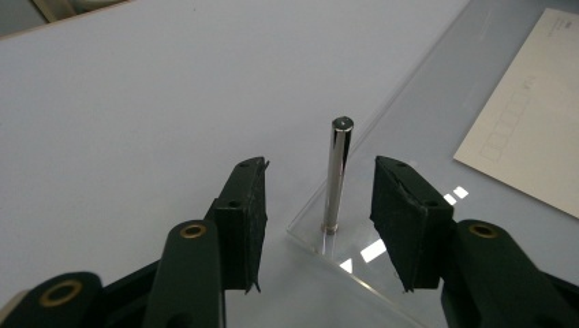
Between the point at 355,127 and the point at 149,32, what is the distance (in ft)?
0.665

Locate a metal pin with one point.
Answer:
[336, 175]

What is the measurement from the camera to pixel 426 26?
0.764ft

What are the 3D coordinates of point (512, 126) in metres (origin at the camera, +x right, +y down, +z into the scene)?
(0.126, -0.021, 0.166)

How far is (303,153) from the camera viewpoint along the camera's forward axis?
0.542ft

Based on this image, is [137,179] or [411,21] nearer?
[137,179]

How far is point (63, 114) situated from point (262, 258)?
0.572 feet

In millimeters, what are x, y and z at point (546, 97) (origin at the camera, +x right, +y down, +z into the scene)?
(155, -40, 177)

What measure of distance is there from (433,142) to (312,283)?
0.101 metres

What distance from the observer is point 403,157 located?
0.159 meters

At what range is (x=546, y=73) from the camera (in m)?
0.190

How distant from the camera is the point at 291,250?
5.23 inches

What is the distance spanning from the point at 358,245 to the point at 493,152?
3.60 inches

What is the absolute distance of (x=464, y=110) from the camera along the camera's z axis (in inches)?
6.94

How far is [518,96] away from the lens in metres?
0.179

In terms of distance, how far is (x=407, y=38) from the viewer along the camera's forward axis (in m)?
0.225

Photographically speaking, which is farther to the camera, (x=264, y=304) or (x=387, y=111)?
(x=387, y=111)

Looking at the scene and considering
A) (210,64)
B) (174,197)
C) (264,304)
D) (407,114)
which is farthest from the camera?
(210,64)
